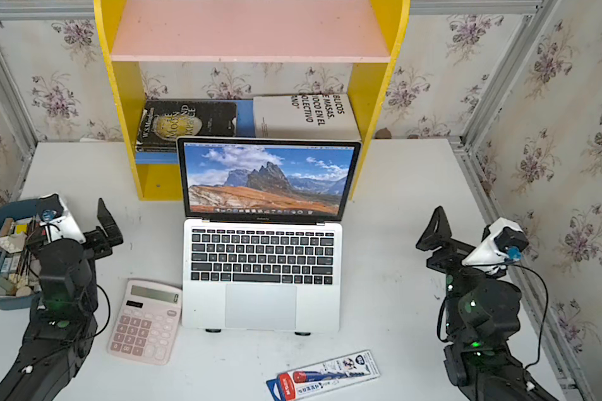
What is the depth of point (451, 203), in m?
1.11
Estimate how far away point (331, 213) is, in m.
0.87
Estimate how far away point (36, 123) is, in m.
1.22
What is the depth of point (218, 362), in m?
0.86
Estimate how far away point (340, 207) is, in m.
0.85
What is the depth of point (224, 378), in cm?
84.4
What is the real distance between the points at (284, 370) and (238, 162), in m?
0.39
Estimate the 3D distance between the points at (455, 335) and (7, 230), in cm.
88.9
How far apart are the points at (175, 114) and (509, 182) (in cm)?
82.7
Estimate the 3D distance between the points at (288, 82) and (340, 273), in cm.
51.3
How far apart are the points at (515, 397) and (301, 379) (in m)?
0.36
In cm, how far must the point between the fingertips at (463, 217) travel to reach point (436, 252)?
9.6
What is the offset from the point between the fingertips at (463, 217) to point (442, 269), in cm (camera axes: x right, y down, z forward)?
-5.0, 8.3, -3.3
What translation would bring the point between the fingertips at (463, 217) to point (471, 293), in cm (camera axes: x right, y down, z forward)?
-6.5, 9.4, -15.4
